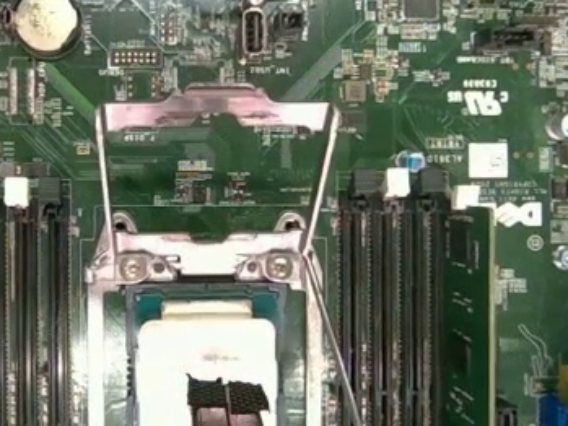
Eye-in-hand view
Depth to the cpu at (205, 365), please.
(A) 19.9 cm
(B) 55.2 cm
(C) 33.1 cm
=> A
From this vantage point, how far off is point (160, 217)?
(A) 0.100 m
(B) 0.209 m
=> B
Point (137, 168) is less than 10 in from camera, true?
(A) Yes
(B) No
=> A
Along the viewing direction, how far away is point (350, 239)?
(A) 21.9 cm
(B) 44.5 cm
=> A
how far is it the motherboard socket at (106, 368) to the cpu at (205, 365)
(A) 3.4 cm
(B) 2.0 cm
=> A
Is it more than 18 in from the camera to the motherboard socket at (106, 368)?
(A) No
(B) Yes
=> A
